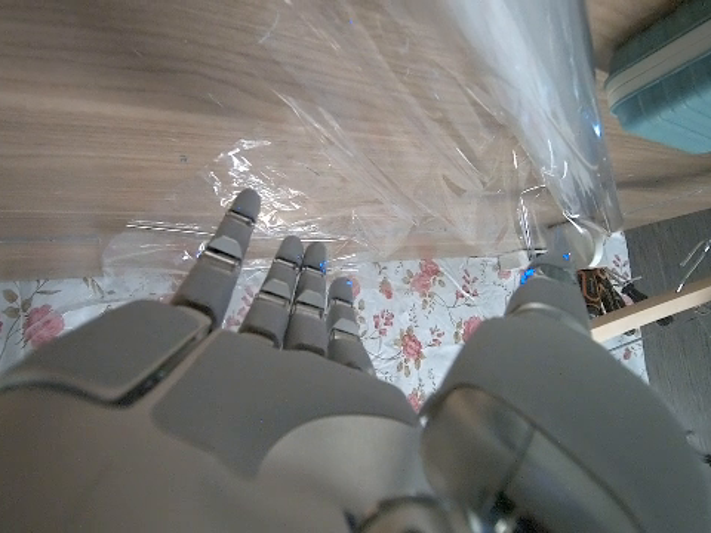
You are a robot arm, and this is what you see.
Q: Would you say the point at [285, 88] sits under 90 mm away from the camera?
A: No
Q: Checking: how far is the point at [317, 62] from my camera right now in mm? Answer in a sentence.
A: The point at [317, 62] lies at roughly 180 mm from the camera.
Q: How far apart are the point at [185, 22] and the point at [581, 237] in real space, point to point in mm? Answer in a sentence.
A: Going straight from the point at [185, 22] to the point at [581, 237] covers 691 mm.
Q: Does the point at [708, 391] appear closer to the camera than the point at [581, 237] in this picture?
A: No
